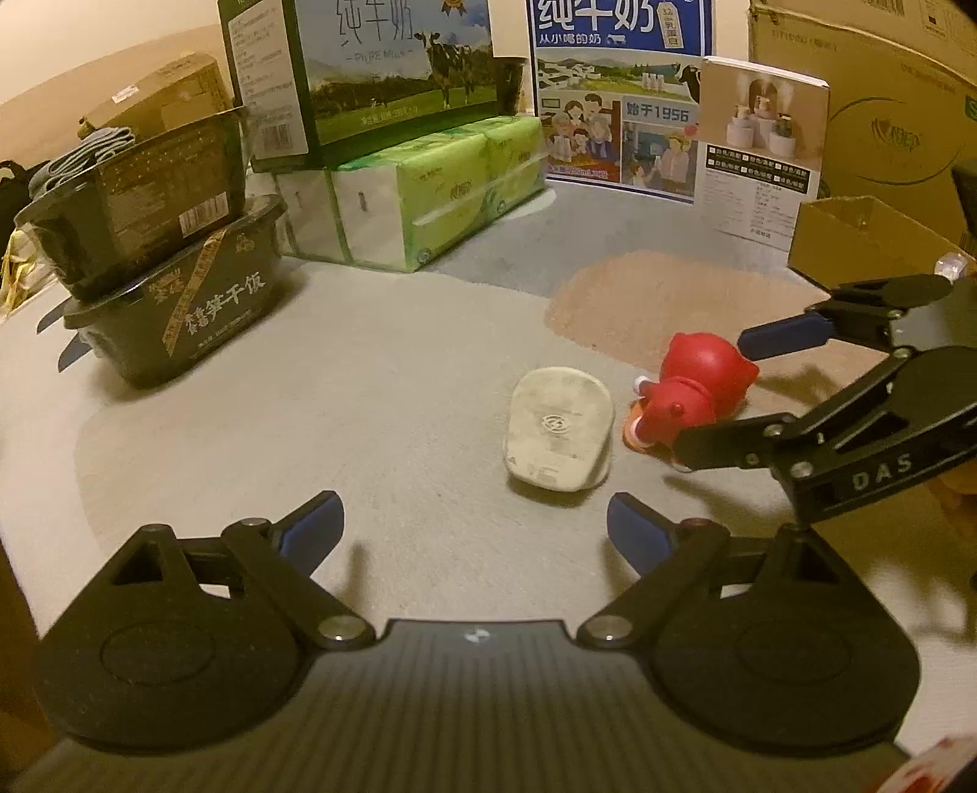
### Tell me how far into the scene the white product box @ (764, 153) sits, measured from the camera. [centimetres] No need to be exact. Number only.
32

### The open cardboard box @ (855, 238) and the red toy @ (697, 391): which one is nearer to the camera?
red toy

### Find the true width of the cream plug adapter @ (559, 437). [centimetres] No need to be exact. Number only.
4

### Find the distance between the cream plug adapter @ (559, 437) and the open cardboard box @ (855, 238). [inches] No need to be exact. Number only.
12

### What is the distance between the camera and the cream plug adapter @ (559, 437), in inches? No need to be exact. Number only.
7

